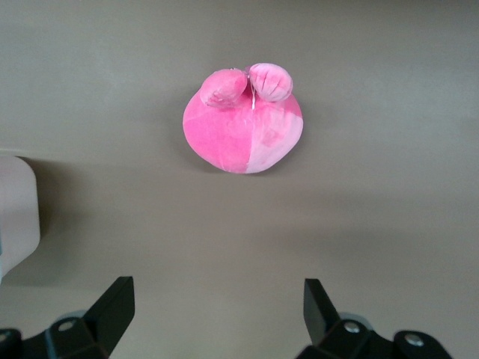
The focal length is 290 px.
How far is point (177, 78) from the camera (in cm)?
50.4
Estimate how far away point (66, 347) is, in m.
0.10
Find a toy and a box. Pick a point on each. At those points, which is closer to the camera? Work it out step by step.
Toy: pixel (244, 123), depth ~ 37.9 cm
Box: pixel (15, 216), depth ~ 45.9 cm
Comparison: 37.9 < 45.9
Closer: toy
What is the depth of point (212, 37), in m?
0.49
